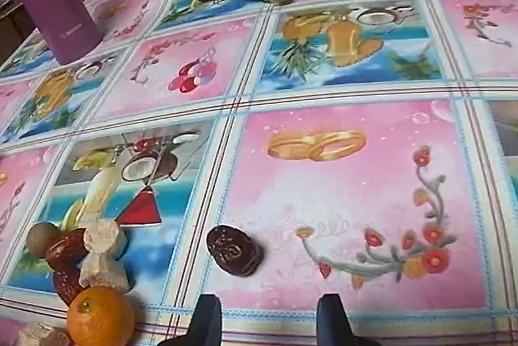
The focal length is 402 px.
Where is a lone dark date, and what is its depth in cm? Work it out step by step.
Location: (234, 250)
Endpoints: (221, 269), (245, 233)
Apparent size = √((245 - 221)² + (269 - 233)²) = 43 px
Physical size ≈ 1.8 cm
Distance from the camera = focal length · physical size / apparent size = 402 · 1.8 / 43 = 16.8 cm
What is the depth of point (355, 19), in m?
0.289
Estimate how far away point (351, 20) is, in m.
0.291
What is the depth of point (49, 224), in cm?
20.9
